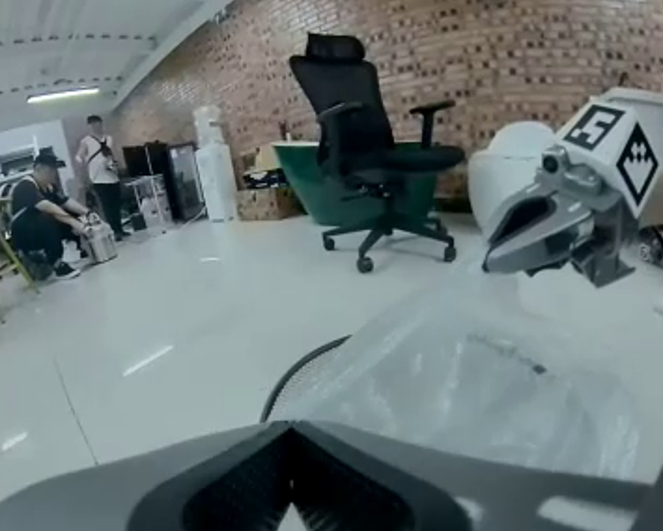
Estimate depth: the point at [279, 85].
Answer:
2.51 m.
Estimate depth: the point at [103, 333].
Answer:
0.82 m.
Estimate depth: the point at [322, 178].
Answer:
1.94 m.
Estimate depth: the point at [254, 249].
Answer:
1.69 m.
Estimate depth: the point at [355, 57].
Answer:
1.37 m.
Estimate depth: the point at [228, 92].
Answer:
2.83 m.
